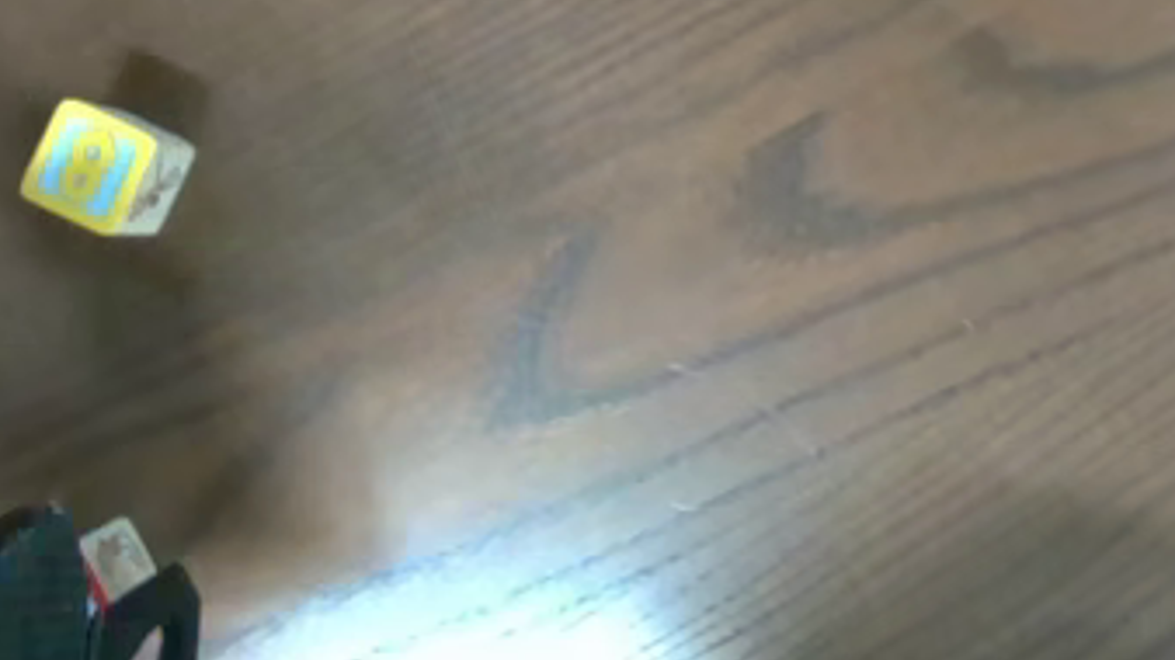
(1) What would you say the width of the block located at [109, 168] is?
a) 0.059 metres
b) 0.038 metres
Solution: b
